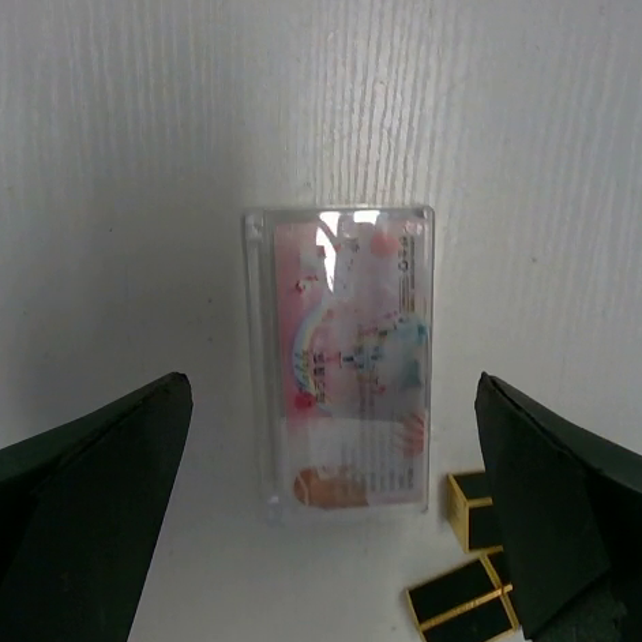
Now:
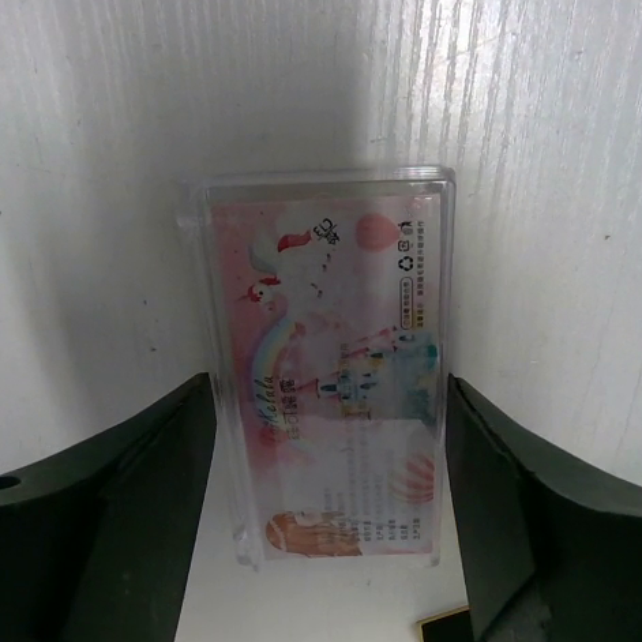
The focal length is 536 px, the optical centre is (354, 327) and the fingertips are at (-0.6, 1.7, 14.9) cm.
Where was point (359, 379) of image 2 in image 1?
[370, 352]
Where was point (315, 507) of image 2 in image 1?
[334, 462]
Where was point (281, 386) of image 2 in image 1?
[314, 358]
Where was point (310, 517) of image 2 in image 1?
[329, 471]
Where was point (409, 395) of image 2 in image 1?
[405, 365]
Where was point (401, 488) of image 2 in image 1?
[399, 443]
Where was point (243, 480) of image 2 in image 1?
[277, 441]
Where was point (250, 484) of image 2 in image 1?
[284, 444]
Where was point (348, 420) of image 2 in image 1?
[361, 385]
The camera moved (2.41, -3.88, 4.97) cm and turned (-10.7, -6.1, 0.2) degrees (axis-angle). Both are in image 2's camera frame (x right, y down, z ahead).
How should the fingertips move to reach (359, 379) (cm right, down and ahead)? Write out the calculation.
Match in image 1: (370, 352)
Lens distortion: small
Corrected for the turn = (370, 352) rotated by (10.7, 6.1, -0.2) degrees = (428, 251)
Parallax in y = 251 − 379 = -128 px
Pixels from centre = 251 − 327 = -76 px
Depth = (focal length × move down − pixels from centre × move ahead) / parallax = (536 × (-3.88) − (-76) × 4.97) / (-128) = (-2079.68 − (-377.72)) / (-128) = -1701.96 / (-128) = 13.3 cm
Right of the camera = (x − centre x) × depth / focal length = (359 − 354) × 13.3 / 536 = 0.1 cm
Down from the camera = (y − centre y) × depth / focal length = (379 − 327) × 13.3 / 536 = 1.3 cm
From the fingertips = (right, down, depth) − fingertips = (0.1, 1.3, 13.3) − (-0.6, 1.7, 14.9) = (0.7, -0.4, -1.6) cm
Between the fingers? maybe
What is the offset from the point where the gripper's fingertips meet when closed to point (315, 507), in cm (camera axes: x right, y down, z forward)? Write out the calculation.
Match in image 1: (334, 462)
Lens distortion: small
Corrected for the turn = (334, 462) rotated by (10.7, 6.1, -0.2) degrees = (391, 359)
Parallax in y = 359 − 507 = -148 px
Pixels from centre = 359 − 327 = 32 px
Depth = (focal length × move down − pixels from centre × move ahead) / parallax = (536 × (-3.88) − 32 × 4.97) / (-148) = (-2079.68 − 159.04) / (-148) = -2238.72 / (-148) = 15.1 cm
Right of the camera = (x − centre x) × depth / focal length = (315 − 354) × 15.1 / 536 = -1.1 cm
Down from the camera = (y − centre y) × depth / focal length = (507 − 327) × 15.1 / 536 = 5.1 cm
From the fingertips = (right, down, depth) − fingertips = (-1.1, 5.1, 15.1) − (-0.6, 1.7, 14.9) = (-0.5, 3.4, 0.2) cm
Between the fingers? no
